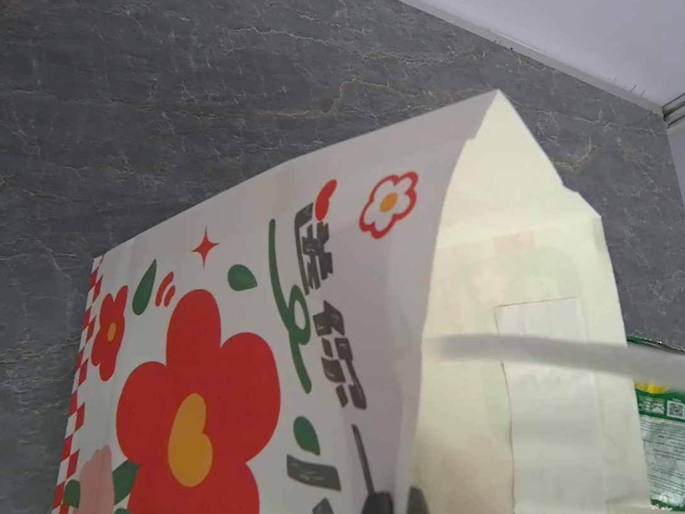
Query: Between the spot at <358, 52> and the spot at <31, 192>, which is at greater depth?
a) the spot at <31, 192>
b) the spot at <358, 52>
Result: b) the spot at <358, 52>
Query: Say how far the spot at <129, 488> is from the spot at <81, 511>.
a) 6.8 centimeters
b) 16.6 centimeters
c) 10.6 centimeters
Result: a) 6.8 centimeters
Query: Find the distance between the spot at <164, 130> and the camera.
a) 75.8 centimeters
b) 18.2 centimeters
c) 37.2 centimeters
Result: c) 37.2 centimeters
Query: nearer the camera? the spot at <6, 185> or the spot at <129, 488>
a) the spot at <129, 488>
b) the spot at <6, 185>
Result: a) the spot at <129, 488>
